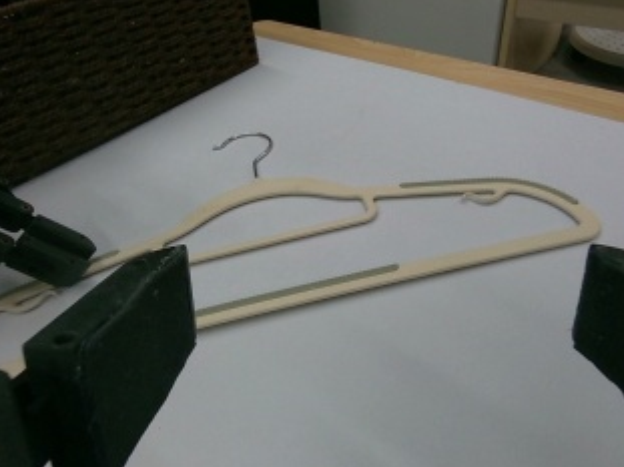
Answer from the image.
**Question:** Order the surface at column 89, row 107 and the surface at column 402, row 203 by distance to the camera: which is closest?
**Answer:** the surface at column 402, row 203

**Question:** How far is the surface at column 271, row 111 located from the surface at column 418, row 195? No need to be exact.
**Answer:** 8 inches

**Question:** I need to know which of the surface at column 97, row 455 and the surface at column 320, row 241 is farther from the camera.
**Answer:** the surface at column 320, row 241

